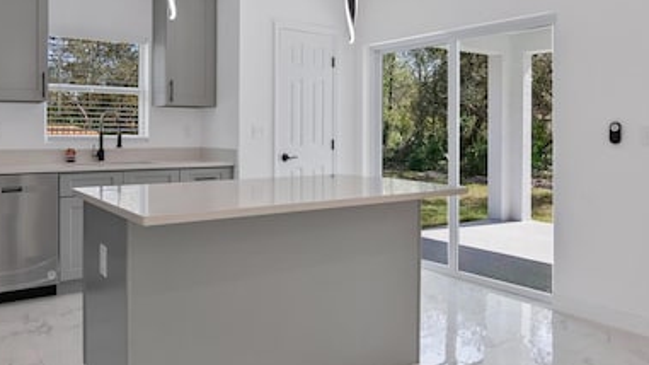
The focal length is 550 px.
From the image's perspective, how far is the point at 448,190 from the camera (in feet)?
9.03

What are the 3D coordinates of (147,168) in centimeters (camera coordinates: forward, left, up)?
(405, 135, 11)

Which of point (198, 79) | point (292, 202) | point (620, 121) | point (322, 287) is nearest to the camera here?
point (292, 202)

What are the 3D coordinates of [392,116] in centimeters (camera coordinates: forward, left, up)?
(526, -62, 62)

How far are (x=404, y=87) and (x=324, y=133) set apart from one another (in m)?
0.83

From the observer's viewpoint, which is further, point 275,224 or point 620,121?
point 620,121

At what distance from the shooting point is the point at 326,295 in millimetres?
2557

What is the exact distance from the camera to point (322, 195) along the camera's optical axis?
7.60 ft

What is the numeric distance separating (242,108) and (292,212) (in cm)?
246

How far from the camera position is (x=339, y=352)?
263cm

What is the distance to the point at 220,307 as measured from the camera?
2203 millimetres

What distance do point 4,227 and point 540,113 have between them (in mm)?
3821

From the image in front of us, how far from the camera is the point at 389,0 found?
4.96m

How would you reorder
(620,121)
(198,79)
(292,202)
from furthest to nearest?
(198,79) > (620,121) > (292,202)

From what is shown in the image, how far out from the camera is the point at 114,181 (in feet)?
12.8

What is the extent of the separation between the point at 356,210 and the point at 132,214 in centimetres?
120

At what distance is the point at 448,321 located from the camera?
3.71 metres

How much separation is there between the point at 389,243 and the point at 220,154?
7.74 ft

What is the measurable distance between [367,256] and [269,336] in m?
0.62

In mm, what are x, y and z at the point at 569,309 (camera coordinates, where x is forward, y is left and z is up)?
(3989, -1591, -823)

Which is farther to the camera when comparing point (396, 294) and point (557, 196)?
point (557, 196)

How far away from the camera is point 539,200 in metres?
4.23

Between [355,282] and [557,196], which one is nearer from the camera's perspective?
[355,282]
